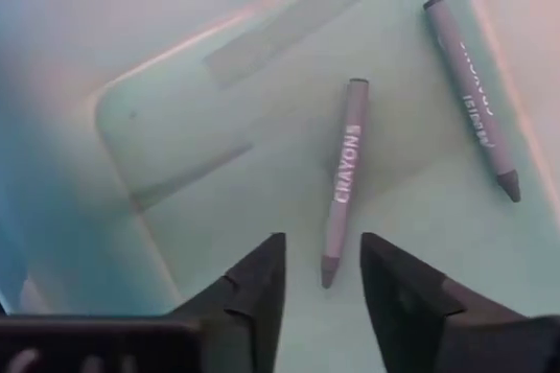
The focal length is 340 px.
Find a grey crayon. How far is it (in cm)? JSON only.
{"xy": [356, 88], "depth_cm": 14.1}
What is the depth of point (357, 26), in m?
0.140
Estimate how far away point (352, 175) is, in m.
0.140
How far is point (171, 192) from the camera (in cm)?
15.1
